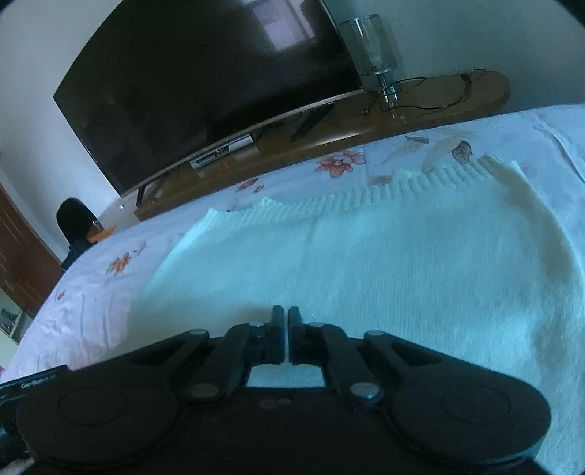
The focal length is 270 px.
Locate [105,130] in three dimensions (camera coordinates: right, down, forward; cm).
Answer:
(-74.6, -48.8, 87.4)

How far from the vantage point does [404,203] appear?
0.21m

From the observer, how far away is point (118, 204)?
1.39 metres

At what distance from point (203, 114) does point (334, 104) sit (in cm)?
42.2

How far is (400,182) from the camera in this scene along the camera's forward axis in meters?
0.23

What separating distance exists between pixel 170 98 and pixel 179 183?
33.7 cm

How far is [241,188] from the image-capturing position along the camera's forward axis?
0.39 metres

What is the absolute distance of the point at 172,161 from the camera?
939 millimetres

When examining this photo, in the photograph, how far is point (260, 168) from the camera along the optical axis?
0.73 metres

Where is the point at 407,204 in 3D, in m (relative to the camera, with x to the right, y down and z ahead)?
(0.103, -0.035, 0.205)

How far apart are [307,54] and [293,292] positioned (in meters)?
0.68

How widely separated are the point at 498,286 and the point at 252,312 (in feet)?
0.55

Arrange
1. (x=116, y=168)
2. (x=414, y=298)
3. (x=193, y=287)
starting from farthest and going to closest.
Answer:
(x=116, y=168) → (x=193, y=287) → (x=414, y=298)

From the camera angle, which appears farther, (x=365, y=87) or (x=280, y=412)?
(x=365, y=87)

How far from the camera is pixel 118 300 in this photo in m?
0.32

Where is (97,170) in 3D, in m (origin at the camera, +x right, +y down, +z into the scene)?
(-1.241, -0.511, 1.434)

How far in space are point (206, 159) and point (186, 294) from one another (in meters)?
0.78

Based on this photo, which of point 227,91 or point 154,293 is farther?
point 227,91

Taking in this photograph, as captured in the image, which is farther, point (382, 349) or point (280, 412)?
point (382, 349)

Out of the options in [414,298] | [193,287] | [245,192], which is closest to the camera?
[414,298]

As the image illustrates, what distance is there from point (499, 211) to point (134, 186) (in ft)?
4.18

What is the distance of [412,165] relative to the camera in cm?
24.5

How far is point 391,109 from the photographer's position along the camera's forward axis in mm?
608
